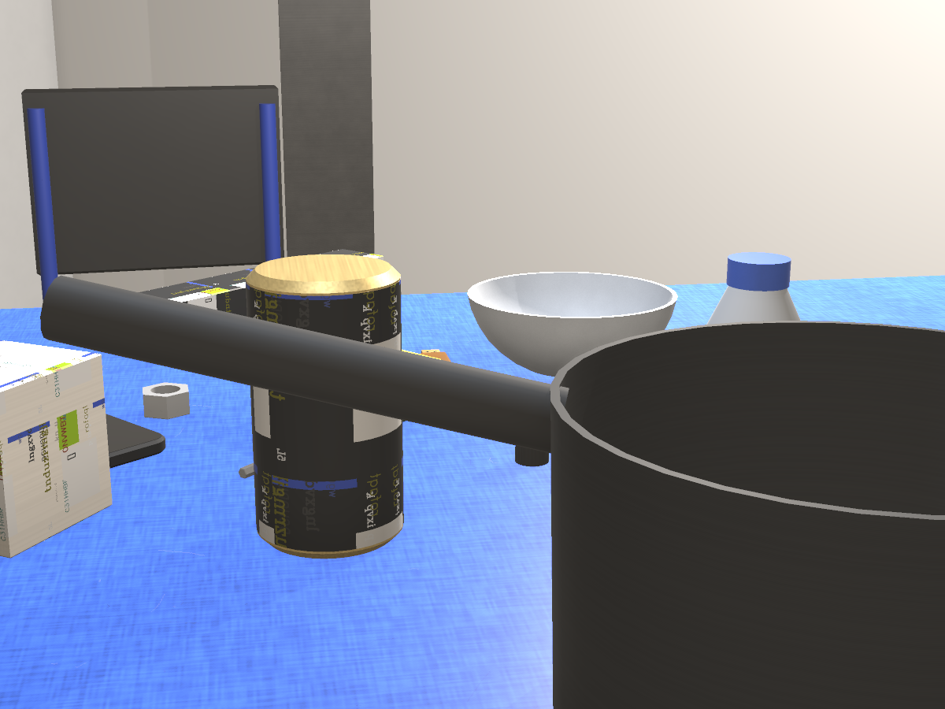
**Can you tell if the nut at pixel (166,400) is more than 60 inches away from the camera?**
No.

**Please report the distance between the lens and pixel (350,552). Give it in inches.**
22.8 inches.

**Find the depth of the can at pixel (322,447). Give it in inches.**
22.2 inches.

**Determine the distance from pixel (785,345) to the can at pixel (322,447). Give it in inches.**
7.6 inches.

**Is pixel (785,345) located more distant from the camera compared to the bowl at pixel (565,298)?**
No.

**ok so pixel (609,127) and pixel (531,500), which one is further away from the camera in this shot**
Pixel (609,127).

